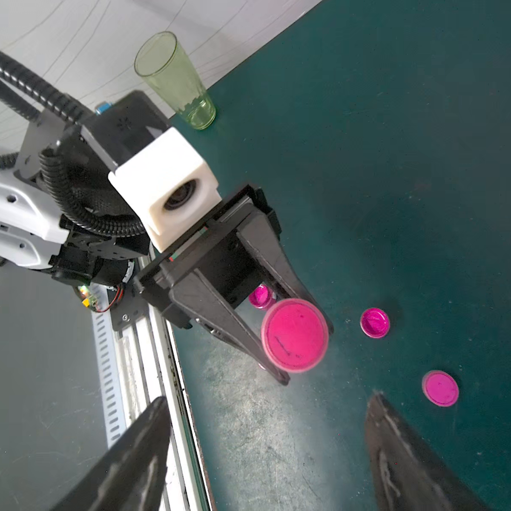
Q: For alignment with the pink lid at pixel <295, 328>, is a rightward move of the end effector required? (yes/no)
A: Yes
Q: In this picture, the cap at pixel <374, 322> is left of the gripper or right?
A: right
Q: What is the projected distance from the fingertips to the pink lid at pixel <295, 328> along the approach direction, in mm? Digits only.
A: 45
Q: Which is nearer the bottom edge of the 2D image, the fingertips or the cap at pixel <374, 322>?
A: The fingertips
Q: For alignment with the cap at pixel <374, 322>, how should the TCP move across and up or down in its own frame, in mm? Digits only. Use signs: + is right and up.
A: 136, -144
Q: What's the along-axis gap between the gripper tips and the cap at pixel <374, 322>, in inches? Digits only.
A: 8.5
